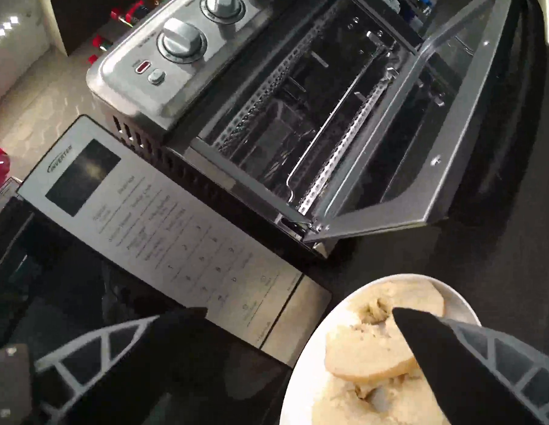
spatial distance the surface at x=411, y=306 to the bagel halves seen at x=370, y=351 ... 44mm
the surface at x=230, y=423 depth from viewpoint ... 244mm
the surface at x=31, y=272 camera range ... 212mm
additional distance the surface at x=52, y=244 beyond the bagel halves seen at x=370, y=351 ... 53mm
